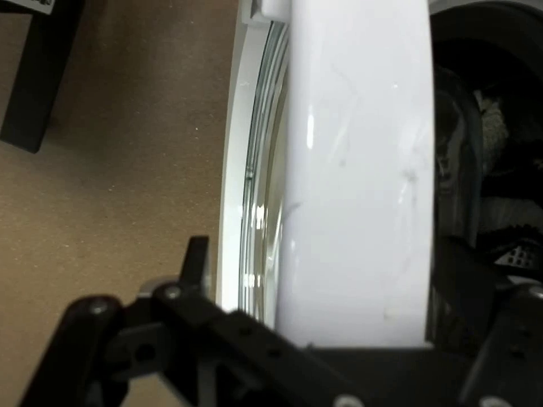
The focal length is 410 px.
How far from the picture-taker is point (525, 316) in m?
0.11

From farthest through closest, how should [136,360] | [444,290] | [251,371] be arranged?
[444,290] → [136,360] → [251,371]

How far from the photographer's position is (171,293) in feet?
0.37

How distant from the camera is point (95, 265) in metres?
0.89

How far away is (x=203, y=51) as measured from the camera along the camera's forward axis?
785 millimetres

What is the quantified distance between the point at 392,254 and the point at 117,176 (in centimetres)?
78.2

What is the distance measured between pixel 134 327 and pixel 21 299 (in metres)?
0.95

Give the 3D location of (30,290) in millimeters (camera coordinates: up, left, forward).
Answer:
(-194, 535, 885)

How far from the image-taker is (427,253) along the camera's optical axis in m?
0.13

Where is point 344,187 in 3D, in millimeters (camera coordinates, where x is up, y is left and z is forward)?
(5, -23, 133)

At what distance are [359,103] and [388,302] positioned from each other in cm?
6.4

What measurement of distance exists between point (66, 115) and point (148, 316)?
0.78 meters

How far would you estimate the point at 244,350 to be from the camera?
8.5cm

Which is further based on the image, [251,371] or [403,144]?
[403,144]

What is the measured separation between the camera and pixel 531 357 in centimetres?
8.8

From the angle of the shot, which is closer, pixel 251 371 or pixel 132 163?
pixel 251 371

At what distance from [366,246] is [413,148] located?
0.113 ft

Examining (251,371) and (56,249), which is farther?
(56,249)

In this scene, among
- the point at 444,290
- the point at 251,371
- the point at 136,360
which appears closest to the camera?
the point at 251,371

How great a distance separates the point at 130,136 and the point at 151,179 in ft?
0.32

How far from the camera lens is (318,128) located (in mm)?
134

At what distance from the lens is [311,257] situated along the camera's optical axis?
132 mm

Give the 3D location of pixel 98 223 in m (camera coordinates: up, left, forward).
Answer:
(-0.041, 0.367, 0.855)
